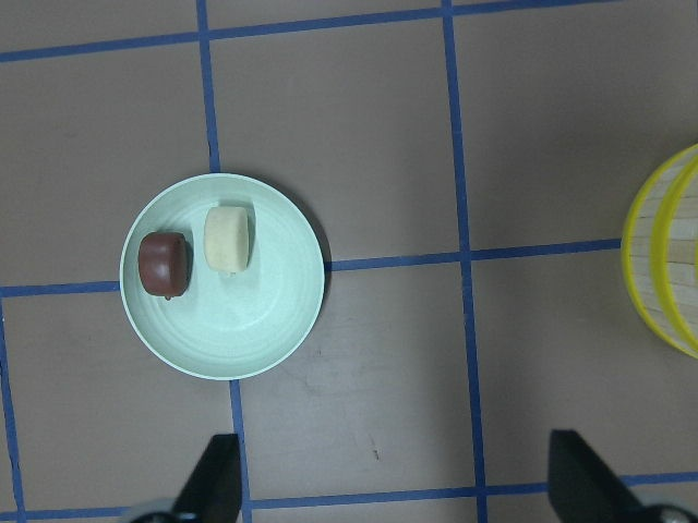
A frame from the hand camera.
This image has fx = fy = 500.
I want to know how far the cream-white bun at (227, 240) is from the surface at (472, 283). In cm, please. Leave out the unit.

24.3

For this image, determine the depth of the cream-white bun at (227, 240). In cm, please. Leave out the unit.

46.8

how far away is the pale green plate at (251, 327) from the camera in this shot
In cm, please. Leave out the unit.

51.2

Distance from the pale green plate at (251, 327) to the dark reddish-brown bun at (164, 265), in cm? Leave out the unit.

10.5

